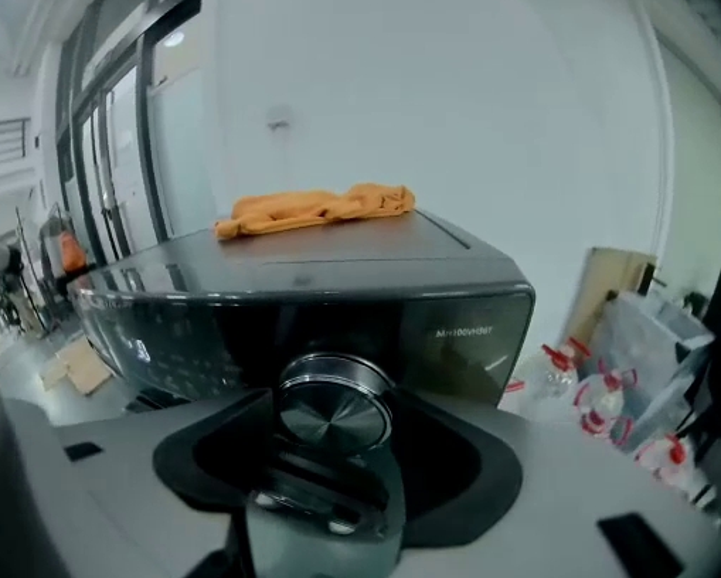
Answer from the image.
is there a dial here
Return a boolean.
=> true
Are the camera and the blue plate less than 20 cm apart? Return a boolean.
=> no blue plate visible
How far from the camera would you say point 208,139 is?
=> 71.3 cm
How far is point 194,357 located from point 407,162?
=> 83.7 cm
